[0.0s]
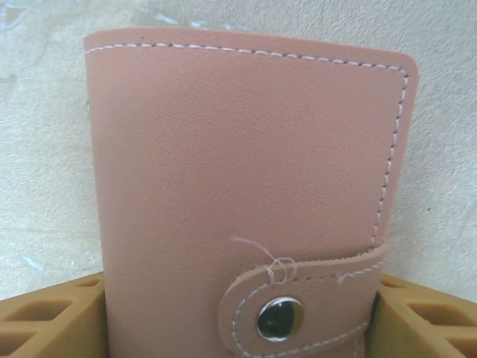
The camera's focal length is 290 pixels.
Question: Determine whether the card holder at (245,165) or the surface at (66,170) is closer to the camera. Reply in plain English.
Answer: That's the card holder at (245,165).

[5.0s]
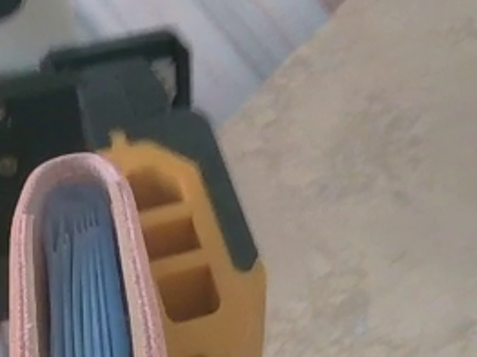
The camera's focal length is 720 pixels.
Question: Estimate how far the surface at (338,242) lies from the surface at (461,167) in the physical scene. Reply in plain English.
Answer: Approximately 9.3 centimeters.

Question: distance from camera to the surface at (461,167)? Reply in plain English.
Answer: Somewhere near 50.5 centimeters.

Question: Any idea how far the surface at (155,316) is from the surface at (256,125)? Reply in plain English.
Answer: About 63.4 centimeters, straight-line.

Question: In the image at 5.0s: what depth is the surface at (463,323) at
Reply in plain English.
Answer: Estimated at 41.9 centimeters.

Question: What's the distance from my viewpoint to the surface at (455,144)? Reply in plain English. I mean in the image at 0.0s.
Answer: 8.6 centimeters or so.

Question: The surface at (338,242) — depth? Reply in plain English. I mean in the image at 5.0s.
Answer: 52.4 centimeters from the camera.

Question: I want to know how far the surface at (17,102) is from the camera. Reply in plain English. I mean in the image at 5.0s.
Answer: It's roughly 15.2 centimeters from the lens.

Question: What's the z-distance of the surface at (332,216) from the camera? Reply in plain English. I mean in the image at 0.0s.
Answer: It's about 6.3 centimeters away.

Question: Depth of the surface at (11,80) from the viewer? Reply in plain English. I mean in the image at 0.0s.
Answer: 9.1 centimeters from the camera.

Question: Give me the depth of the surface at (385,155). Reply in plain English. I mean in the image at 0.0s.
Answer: Roughly 6.2 centimeters from the viewpoint.

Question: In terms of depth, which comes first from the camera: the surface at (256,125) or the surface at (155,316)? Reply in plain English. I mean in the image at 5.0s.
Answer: It's the surface at (155,316).

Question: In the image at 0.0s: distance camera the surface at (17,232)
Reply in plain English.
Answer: I'd estimate 10.5 centimeters.

